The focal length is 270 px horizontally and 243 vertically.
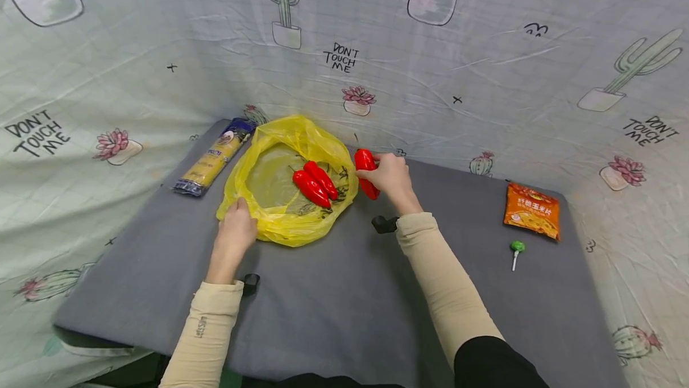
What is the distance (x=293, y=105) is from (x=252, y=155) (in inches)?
7.12

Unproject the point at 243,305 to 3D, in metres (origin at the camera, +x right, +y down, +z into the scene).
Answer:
(-0.183, 0.224, 0.485)

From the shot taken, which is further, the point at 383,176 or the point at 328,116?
the point at 328,116

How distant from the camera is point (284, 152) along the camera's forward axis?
710 millimetres

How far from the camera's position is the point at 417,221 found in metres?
0.42

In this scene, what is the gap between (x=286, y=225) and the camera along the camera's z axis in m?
0.55

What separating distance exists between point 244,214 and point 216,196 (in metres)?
0.18

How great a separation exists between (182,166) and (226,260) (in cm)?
40.5

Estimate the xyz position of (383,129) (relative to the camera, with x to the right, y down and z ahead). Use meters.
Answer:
(0.100, -0.185, 0.689)

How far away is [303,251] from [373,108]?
0.40 m

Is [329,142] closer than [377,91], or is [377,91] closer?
[377,91]

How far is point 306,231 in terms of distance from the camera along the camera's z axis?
55.1cm

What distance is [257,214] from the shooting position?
564 millimetres

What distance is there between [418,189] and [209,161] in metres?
0.53

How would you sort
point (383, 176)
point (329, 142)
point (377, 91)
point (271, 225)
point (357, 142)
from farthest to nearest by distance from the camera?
point (357, 142) > point (329, 142) > point (377, 91) > point (271, 225) > point (383, 176)

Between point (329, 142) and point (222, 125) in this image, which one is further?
point (222, 125)

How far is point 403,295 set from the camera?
0.54 metres

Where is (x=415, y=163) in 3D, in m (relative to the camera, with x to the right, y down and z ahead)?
(0.208, -0.099, 0.777)

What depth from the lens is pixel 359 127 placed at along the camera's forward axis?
701 millimetres

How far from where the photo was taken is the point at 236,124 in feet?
2.33

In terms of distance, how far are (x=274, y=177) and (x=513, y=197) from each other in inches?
24.18

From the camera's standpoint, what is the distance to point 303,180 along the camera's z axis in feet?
2.07

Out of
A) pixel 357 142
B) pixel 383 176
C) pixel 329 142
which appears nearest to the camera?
pixel 383 176
